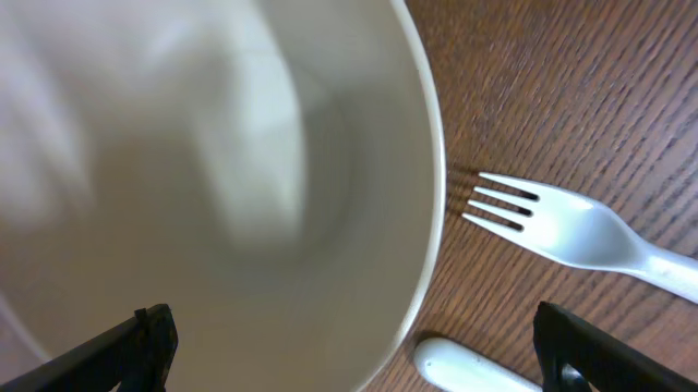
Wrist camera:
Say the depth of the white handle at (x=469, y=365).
14.5 cm

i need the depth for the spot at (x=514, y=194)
13.0 cm

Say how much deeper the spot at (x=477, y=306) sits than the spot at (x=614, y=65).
2.9 cm

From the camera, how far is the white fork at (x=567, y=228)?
12.4 cm

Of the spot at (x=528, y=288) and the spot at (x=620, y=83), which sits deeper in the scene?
The spot at (x=528, y=288)

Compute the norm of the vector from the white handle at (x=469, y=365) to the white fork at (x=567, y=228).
6.8 cm

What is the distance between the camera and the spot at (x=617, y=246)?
11.8 cm

